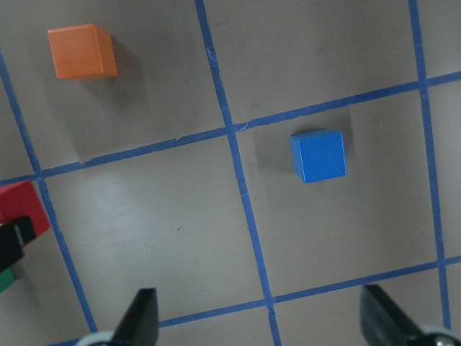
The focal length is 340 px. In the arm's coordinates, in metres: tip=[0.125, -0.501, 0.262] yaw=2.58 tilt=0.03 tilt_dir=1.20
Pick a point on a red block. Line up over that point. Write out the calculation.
Red block: at (19, 201)
Going straight down, the gripper lands at: (240, 188)
Gap right in the picture ~ -0.216 m
Gap up in the picture ~ 0.013 m, after correcting for the viewing angle (in raw pixels, the point is below the landing spot)
Picture right, in the arm's axes = (cos(yaw), sin(yaw)) = (cos(2.58), sin(2.58)) = (-0.846, 0.533)
Picture up, in the arm's axes = (-sin(yaw), cos(yaw)) = (-0.533, -0.846)
Move = gap right * picture right + gap up * picture up = -0.216 * (-0.846, 0.533) + 0.013 * (-0.533, -0.846) = (0.176, -0.126) m
Target = tip + move = (0.125, -0.501) + (0.176, -0.126) = (0.301, -0.627) m
Length of the move = sqrt(0.176**2 + (-0.126)**2) = 0.216 m
Already lined up (within 0.02 m)? 0.216 >= 0.02, so no
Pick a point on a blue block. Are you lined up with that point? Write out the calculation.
Blue block: at (319, 158)
Going straight down, the gripper lands at: (240, 188)
Gap right in the picture ~ 0.085 m
Gap up in the picture ~ 0.043 m
Picture right, in the arm's axes = (cos(yaw), sin(yaw)) = (cos(2.58), sin(2.58)) = (-0.846, 0.533)
Picture up, in the arm's axes = (-sin(yaw), cos(yaw)) = (-0.533, -0.846)
Move = gap right * picture right + gap up * picture up = 0.085 * (-0.846, 0.533) + 0.043 * (-0.533, -0.846) = (-0.095, 0.009) m
Target = tip + move = (0.125, -0.501) + (-0.095, 0.009) = (0.030, -0.492) m
Length of the move = sqrt((-0.095)**2 + 0.009**2) = 0.095 m
Lined up (within 0.02 m)? 0.095 >= 0.02, so no
